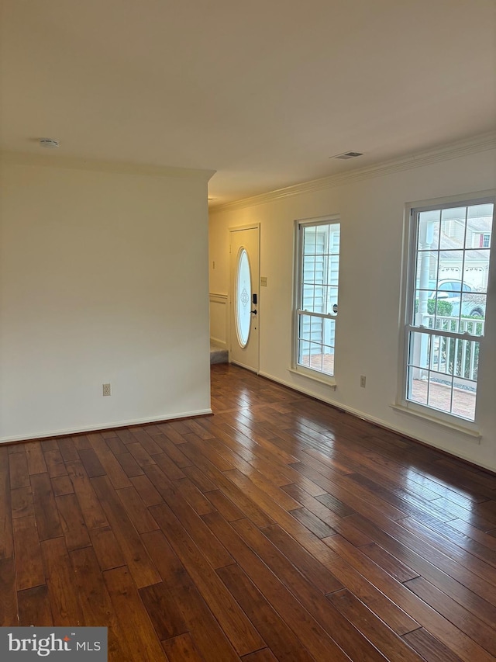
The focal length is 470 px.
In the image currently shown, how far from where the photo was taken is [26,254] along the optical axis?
389cm

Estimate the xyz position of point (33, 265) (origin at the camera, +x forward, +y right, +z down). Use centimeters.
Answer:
(392, -180, -55)

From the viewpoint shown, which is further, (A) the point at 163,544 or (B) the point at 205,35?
(A) the point at 163,544

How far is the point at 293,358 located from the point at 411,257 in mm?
2153

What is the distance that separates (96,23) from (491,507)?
3328 millimetres

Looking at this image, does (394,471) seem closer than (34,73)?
No

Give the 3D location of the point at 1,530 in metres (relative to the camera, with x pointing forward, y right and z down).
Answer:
(2.67, -1.40, 1.14)

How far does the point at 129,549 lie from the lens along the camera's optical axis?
250cm

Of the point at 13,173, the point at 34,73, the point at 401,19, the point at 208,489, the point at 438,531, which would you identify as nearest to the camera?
the point at 401,19

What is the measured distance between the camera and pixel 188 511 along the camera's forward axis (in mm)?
2887

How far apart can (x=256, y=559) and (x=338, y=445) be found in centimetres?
173

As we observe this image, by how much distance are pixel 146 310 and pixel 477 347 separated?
2837mm

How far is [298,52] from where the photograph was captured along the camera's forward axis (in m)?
2.00

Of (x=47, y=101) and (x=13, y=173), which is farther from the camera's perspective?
(x=13, y=173)

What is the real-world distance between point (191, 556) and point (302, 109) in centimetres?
255

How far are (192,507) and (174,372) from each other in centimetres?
183

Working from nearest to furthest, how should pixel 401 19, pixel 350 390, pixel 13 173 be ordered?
pixel 401 19 → pixel 13 173 → pixel 350 390

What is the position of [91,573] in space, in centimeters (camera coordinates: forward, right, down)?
(230, -77, 119)

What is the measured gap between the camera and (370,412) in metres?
4.56

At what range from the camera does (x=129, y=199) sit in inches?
165

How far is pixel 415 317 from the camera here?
4.09 meters

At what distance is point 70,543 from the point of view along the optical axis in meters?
2.55

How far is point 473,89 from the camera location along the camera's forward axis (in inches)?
95.4
